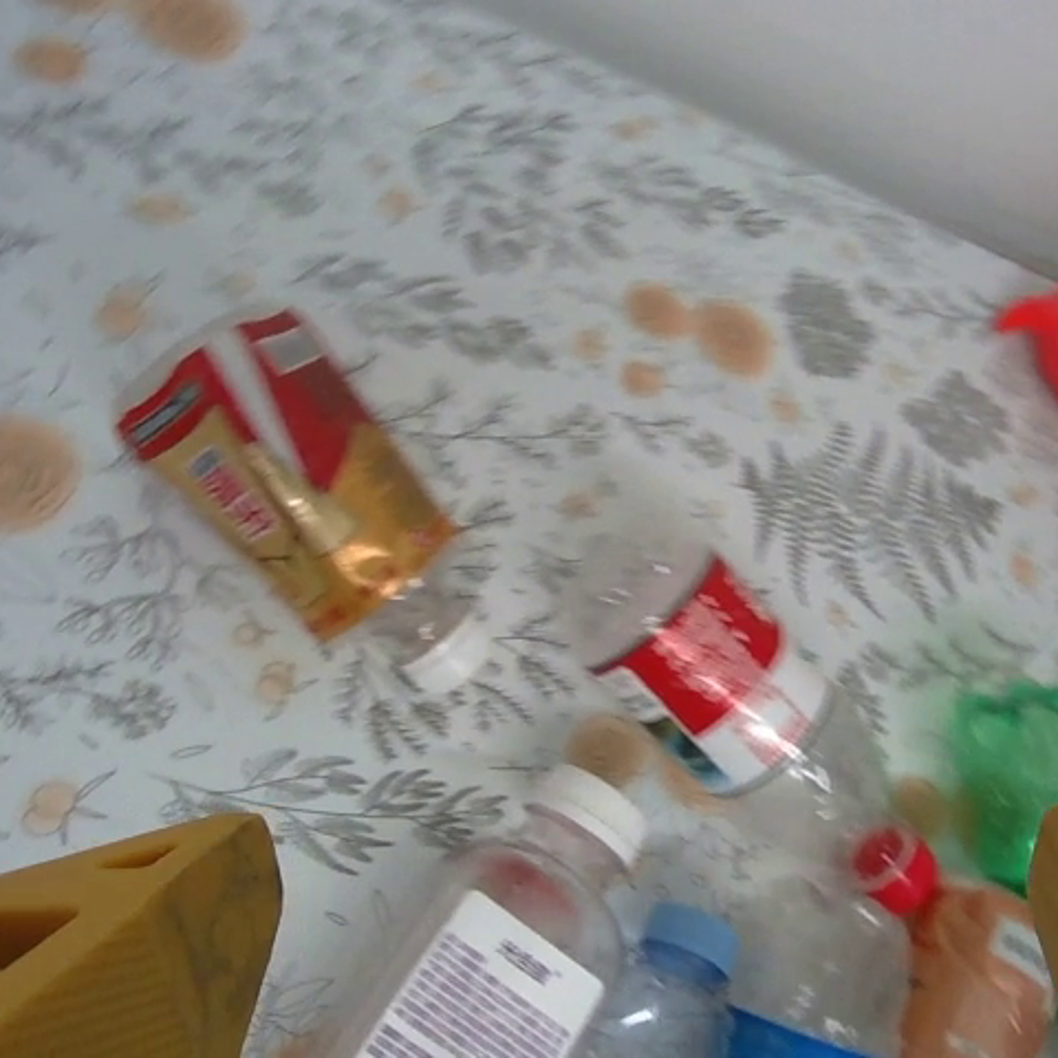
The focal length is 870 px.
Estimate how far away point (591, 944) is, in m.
0.267
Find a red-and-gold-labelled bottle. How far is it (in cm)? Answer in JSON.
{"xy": [294, 486], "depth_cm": 24.7}
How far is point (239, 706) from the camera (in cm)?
28.1
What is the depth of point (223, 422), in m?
0.241
